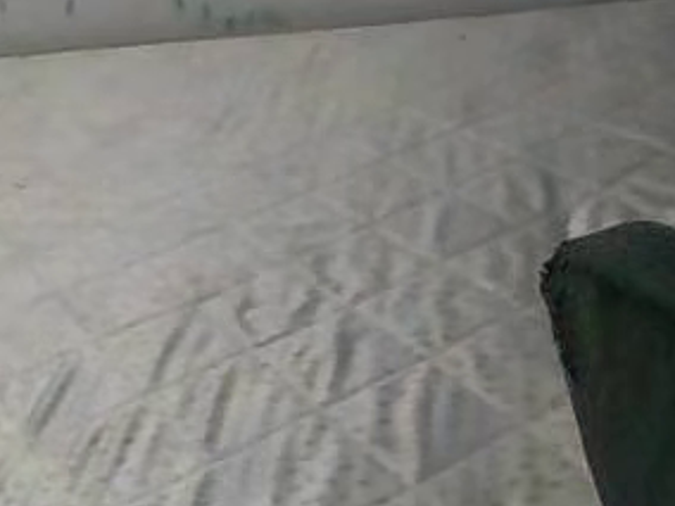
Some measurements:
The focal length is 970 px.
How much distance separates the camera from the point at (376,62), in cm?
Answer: 126.4 centimeters
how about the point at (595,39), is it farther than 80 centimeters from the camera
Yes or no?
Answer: yes
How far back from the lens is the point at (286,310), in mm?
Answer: 837 millimeters
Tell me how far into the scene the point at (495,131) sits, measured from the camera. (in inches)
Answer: 41.7 inches
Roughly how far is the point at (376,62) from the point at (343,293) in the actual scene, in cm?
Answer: 50.2 centimeters
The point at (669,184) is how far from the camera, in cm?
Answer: 93.6 centimeters
